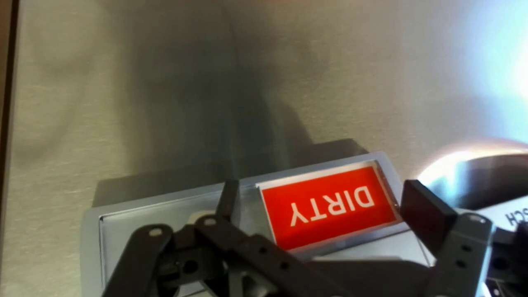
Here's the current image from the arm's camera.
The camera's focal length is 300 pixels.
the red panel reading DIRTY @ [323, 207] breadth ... 0.035 metres
